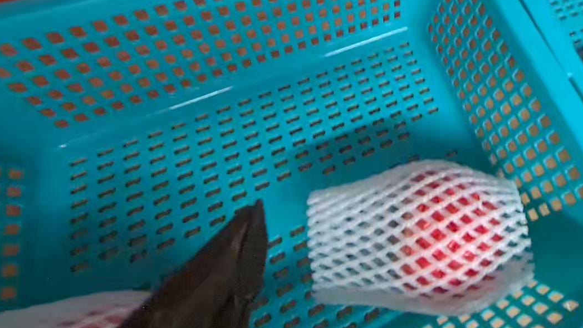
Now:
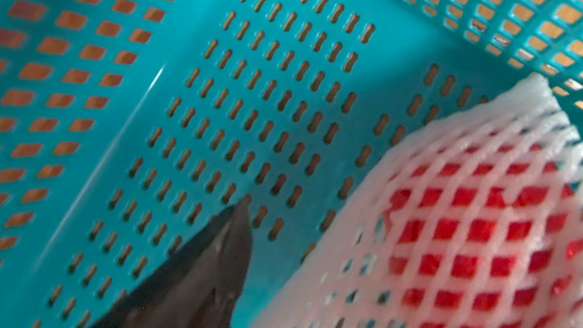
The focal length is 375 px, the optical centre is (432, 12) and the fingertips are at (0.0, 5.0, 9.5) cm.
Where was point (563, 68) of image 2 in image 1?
[524, 185]
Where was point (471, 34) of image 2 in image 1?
[487, 143]
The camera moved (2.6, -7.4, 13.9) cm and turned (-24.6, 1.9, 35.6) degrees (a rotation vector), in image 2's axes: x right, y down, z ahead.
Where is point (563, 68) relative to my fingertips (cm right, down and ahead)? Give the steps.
Same point in image 1: (524, 185)
Lens distortion: small, but non-square pixels can throw off triangulation
Estimated depth ≈ 14.3 cm
Right of the camera = (x − centre x) × depth ÷ focal length = (563 − 432) × 14.3 ÷ 375 = 5.0 cm
Down from the camera = (y − centre y) × depth ÷ focal length = (68 − 12) × 14.3 ÷ 375 = 2.1 cm
Offset = (right, down, depth) − fingertips = (5.0, 2.1, 14.3) − (0.0, 5.0, 9.5) = (5.0, -2.9, 4.8) cm
Between the fingers? no
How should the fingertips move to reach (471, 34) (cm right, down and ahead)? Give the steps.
Same point in image 1: (487, 143)
Lens distortion: small, but non-square pixels can throw off triangulation
Estimated depth ≈ 16.4 cm
Right of the camera = (x − centre x) × depth ÷ focal length = (471 − 432) × 16.4 ÷ 375 = 1.7 cm
Down from the camera = (y − centre y) × depth ÷ focal length = (34 − 12) × 16.4 ÷ 375 = 1.0 cm
Offset = (right, down, depth) − fingertips = (1.7, 1.0, 16.4) − (0.0, 5.0, 9.5) = (1.7, -4.0, 6.9) cm
Between the fingers? no
